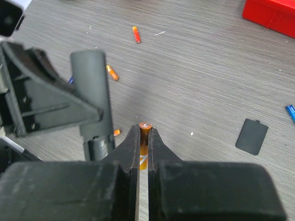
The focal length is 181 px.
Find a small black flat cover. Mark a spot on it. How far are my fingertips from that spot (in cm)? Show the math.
Where the fingertips would meet: at (144, 132), depth: about 14.9 cm
Small black flat cover: at (251, 135), depth: about 31.3 cm
Ahead = object depth - fingertip depth = 31.3 - 14.9 = 16.4 cm
Right of the fingertips: about 18.3 cm
Down from the fingertips: about 2.6 cm
Straight-line distance = sqrt(ahead^2 + right^2 + down^2) = sqrt(16.4^2 + 18.3^2 + 2.6^2) = 24.7 cm
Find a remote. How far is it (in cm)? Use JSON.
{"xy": [93, 88], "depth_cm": 19.1}
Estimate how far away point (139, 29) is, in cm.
42.7
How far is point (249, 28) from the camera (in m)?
0.372
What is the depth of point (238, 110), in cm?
33.2
